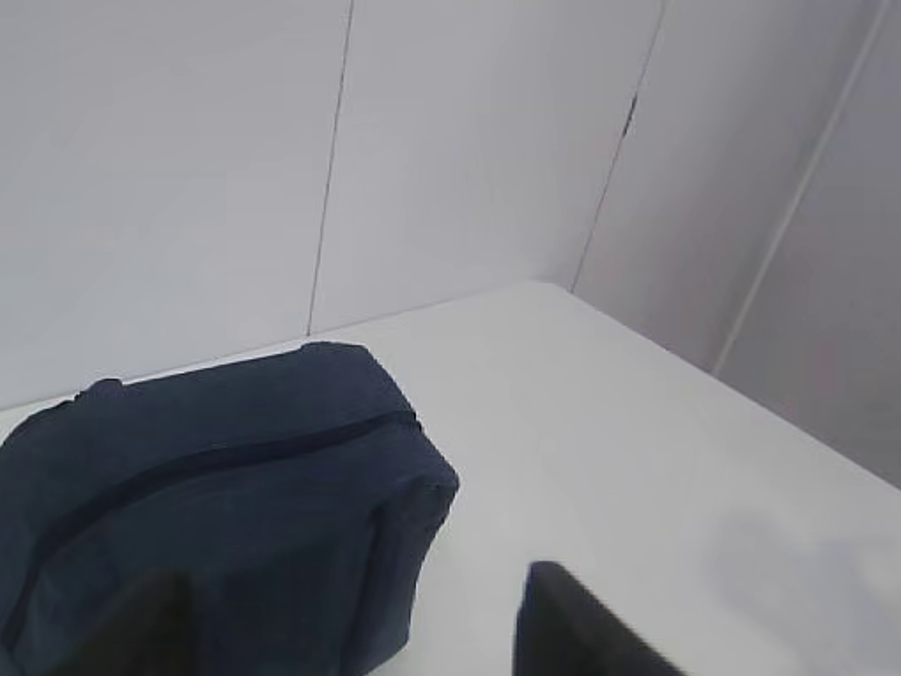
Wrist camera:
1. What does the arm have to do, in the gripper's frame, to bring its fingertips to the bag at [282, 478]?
Left by 26 mm, down by 77 mm, forward by 200 mm
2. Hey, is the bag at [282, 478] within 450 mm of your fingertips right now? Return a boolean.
True
